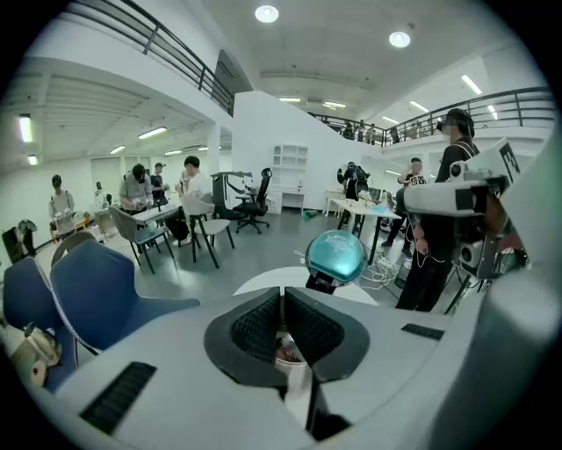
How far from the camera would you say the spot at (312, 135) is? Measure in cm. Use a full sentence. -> From where the picture was taken, the spot at (312, 135) is about 356 centimetres away.
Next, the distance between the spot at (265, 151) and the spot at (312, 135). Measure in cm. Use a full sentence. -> The actual distance between the spot at (265, 151) and the spot at (312, 135) is close to 150 centimetres.
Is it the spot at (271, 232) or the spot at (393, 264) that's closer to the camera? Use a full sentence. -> The nearer to the camera, of the spot at (271, 232) and the spot at (393, 264), is the spot at (393, 264).
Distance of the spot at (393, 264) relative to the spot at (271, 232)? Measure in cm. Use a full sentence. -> Measured point to point, the spot at (271, 232) and the spot at (393, 264) are 229 centimetres apart.
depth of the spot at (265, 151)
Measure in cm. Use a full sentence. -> From the viewpoint of this photo, the spot at (265, 151) is 374 centimetres away.
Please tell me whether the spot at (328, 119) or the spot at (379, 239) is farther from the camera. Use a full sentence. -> In terms of distance to the camera, between the spot at (328, 119) and the spot at (379, 239) the larger belongs to the spot at (328, 119).
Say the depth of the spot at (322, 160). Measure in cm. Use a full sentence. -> In camera coordinates, the spot at (322, 160) has a depth of 378 centimetres.
